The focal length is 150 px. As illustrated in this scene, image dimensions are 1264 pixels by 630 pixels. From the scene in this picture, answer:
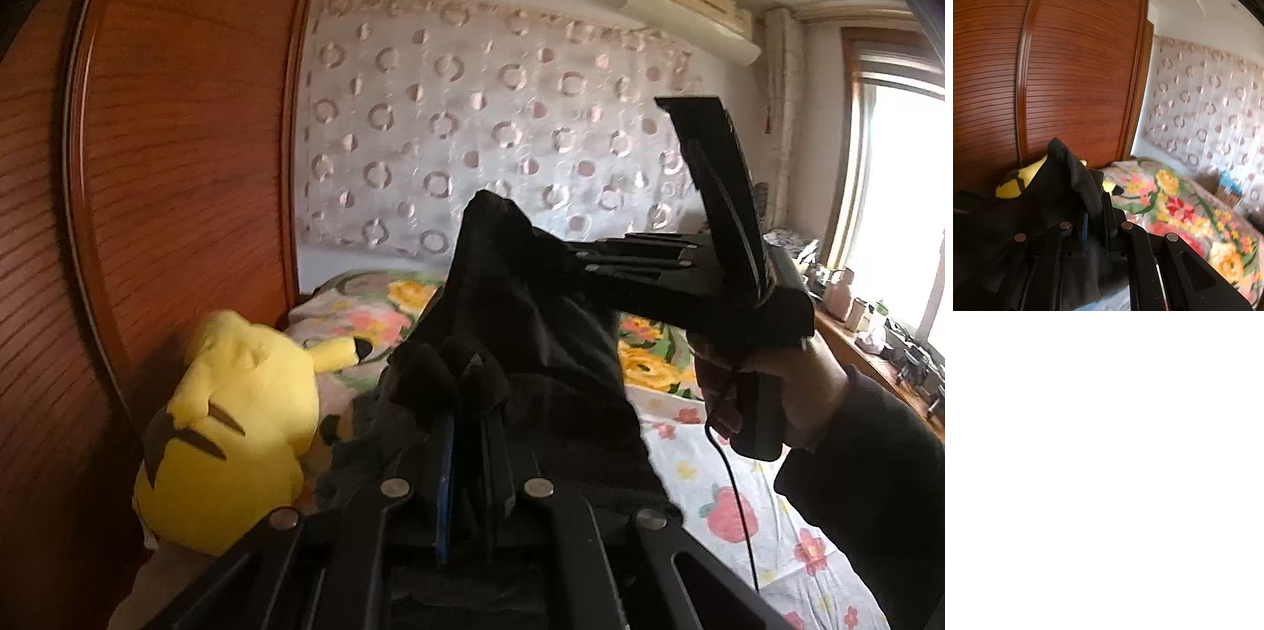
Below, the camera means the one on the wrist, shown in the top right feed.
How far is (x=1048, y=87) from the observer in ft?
1.825

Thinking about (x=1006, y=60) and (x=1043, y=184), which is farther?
(x=1006, y=60)

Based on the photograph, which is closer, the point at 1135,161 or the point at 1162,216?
the point at 1162,216

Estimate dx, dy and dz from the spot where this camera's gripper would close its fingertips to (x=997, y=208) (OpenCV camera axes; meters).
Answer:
(-0.120, 0.024, 0.003)

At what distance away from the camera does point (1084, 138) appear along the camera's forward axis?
834 millimetres

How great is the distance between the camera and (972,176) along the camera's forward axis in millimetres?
470

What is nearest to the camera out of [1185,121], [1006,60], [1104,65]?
[1006,60]

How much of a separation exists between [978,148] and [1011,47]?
18.02 inches

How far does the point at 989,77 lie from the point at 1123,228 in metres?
0.660

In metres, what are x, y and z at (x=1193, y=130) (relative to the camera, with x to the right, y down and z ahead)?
(0.984, -0.289, 1.486)

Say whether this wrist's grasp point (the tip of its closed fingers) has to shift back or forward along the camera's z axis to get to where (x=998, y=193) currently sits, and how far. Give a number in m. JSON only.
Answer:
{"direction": "forward", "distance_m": 0.267}

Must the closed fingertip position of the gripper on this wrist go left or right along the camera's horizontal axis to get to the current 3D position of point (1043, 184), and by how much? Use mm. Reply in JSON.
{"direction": "left", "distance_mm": 57}

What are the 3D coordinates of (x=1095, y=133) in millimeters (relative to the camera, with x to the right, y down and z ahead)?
(-77, -133, 877)

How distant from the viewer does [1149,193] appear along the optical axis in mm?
839

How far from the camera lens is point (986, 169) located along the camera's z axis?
20.56 inches

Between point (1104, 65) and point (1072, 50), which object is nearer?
point (1072, 50)

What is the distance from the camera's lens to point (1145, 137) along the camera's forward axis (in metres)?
2.002

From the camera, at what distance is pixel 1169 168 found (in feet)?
3.634

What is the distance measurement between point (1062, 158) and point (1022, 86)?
0.528m

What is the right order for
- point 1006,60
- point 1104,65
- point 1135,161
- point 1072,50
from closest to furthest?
point 1006,60 → point 1072,50 → point 1104,65 → point 1135,161

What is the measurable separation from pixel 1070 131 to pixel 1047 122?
14.3 cm

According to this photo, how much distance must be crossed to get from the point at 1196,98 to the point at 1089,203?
1.744m

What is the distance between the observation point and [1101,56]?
0.646m

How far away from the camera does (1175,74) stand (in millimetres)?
1442

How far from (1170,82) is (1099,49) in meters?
1.257

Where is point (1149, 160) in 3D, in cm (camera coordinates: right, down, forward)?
(32.2, 4.3, 112.0)

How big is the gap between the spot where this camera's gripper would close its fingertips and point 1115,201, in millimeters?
614
